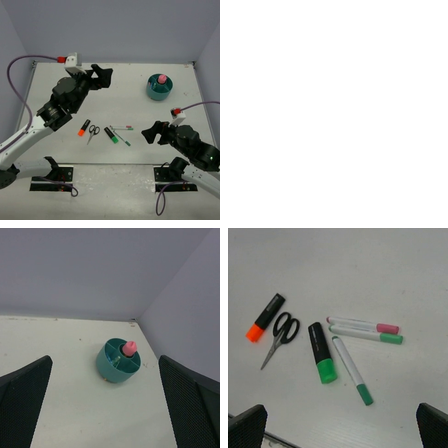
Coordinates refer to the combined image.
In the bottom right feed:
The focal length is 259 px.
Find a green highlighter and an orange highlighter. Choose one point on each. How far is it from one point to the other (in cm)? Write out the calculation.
Green highlighter: pixel (322, 352), depth ≈ 40.4 cm
Orange highlighter: pixel (265, 318), depth ≈ 48.6 cm
Offset across the image ≈ 13.4 cm
Depth offset = 48.6 - 40.4 = 8.2 cm
Total distance = sqrt(offset across the image^2 + depth offset^2) = sqrt(13.4^2 + 8.2^2) = 15.7 cm
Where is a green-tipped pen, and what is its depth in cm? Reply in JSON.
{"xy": [365, 333], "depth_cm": 38.4}
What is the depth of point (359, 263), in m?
0.422
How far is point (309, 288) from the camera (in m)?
0.464
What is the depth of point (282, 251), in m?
0.521
